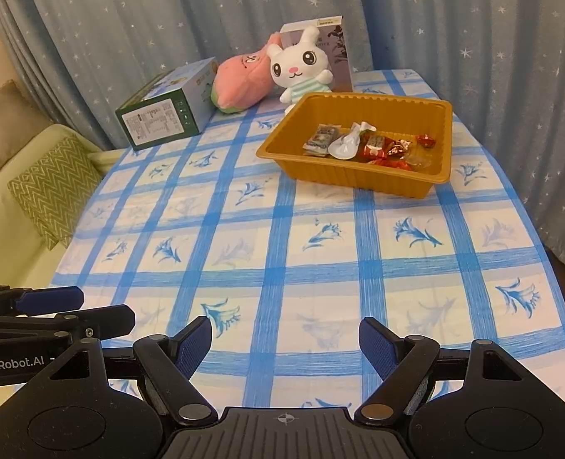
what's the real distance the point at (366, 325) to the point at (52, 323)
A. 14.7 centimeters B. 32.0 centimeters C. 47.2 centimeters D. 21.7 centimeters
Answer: A
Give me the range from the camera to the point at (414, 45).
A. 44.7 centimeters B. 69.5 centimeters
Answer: B
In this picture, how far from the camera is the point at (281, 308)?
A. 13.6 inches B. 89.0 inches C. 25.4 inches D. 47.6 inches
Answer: A
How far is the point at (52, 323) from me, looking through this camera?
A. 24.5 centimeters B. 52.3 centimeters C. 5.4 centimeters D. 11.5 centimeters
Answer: D
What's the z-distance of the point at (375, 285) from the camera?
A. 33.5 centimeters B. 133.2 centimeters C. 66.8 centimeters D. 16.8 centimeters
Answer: A
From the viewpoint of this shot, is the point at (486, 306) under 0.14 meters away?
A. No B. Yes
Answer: A
